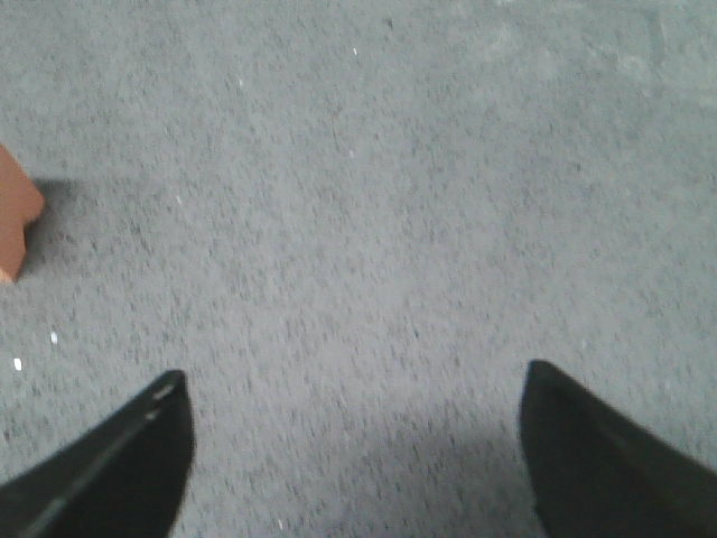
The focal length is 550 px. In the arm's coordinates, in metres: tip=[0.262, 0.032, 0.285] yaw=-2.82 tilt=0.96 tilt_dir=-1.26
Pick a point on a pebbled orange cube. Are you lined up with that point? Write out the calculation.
Pebbled orange cube: at (20, 198)
Spot straight below the gripper: (367, 534)
Offset right in the image ≈ -0.203 m
Offset up in the image ≈ 0.178 m
Image right, in the arm's axes = (cos(yaw), sin(yaw)) = (cos(-2.82), sin(-2.82)) = (-0.949, -0.316)
Image up, in the arm's axes = (-sin(yaw), cos(yaw)) = (0.316, -0.949)
Move = offset right × image right + offset up × image up = -0.203 × (-0.949, -0.316) + 0.178 × (0.316, -0.949) = (0.249, -0.105) m
Goal = tip + move = (0.262, 0.032) + (0.249, -0.105) = (0.511, -0.073) m
Length of the move = √(0.249² + (-0.105)²) = 0.270 m
Lined up (within 0.02 m)? 0.270 ≥ 0.02, so no
